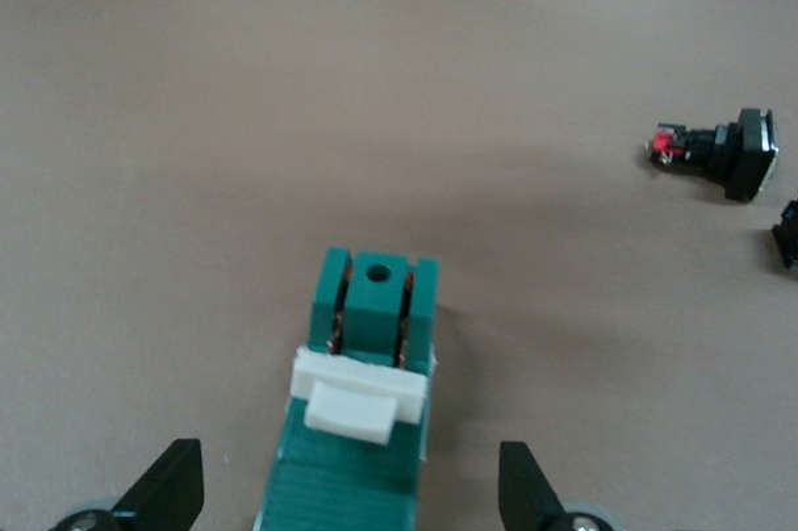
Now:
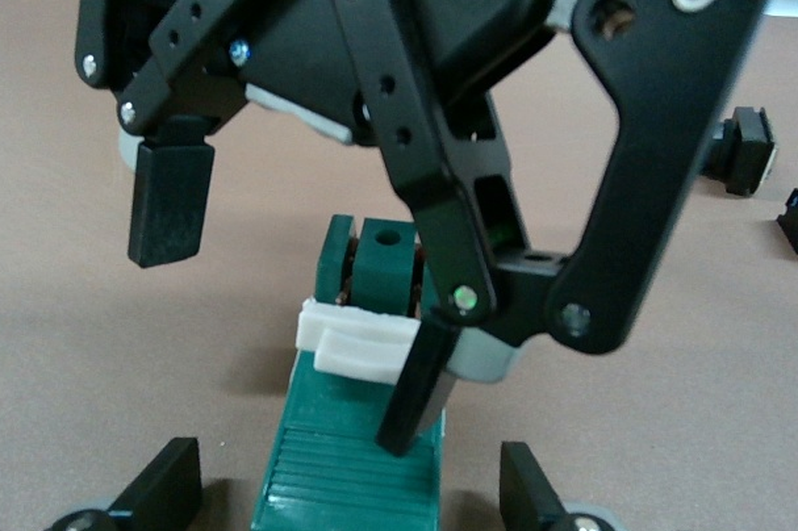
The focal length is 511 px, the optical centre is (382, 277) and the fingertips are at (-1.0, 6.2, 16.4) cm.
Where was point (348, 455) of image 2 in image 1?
[334, 488]
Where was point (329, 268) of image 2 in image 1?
[323, 305]
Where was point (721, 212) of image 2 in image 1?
[717, 220]
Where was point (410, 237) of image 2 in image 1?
[400, 273]
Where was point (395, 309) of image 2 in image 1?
[383, 347]
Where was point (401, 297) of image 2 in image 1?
[389, 335]
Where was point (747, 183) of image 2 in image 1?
[746, 189]
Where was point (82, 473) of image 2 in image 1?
[89, 470]
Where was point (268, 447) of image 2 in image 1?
[268, 460]
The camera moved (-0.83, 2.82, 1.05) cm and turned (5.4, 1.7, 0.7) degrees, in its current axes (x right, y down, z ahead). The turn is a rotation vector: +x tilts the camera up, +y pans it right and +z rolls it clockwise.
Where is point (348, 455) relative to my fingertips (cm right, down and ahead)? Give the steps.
Match in image 1: (334, 488)
Lens distortion: small
Without the rotation = (334, 488) rotated by (-5.4, -1.7, -0.7) degrees = (319, 548)
Disparity in y = 548 - 455 = 93 px
Pixels from centre = 548 - 277 = 271 px
Depth = (focal length * move down - pixels from centre * move ahead) / disparity = (511 * 2.82 - 271 * 1.05) / 93 = (1441.02 - 284.55) / 93 = 1156.47 / 93 = 12.4 cm
Right of the camera = (x - centre x) * depth / focal length = (348 - 382) * 12.4 / 511 = -0.8 cm
Down from the camera = (y - centre y) * depth / focal length = (455 - 277) * 12.4 / 511 = 4.3 cm
From the fingertips = (right, down, depth) - fingertips = (-0.8, 4.3, 12.4) - (-1.0, 6.2, 16.4) = (0.2, -1.9, -4.0) cm
Would closing now pinch that exact spot? no
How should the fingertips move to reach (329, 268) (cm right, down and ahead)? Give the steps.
Match in image 1: (323, 305)
Lens distortion: small
Without the rotation = (323, 305) rotated by (-5.4, -1.7, -0.7) degrees = (308, 355)
Disparity in y = 355 - 268 = 87 px
Pixels from centre = 355 - 277 = 78 px
Depth = (focal length * move down - pixels from centre * move ahead) / disparity = (511 * 2.82 - 78 * 1.05) / 87 = (1441.02 - 81.9) / 87 = 1359.12 / 87 = 15.6 cm
Right of the camera = (x - centre x) * depth / focal length = (329 - 382) * 15.6 / 511 = -1.6 cm
Down from the camera = (y - centre y) * depth / focal length = (268 - 277) * 15.6 / 511 = -0.3 cm
From the fingertips = (right, down, depth) - fingertips = (-1.6, -0.3, 15.6) - (-1.0, 6.2, 16.4) = (-0.6, -6.5, -0.8) cm
Would closing now pinch that exact spot? no
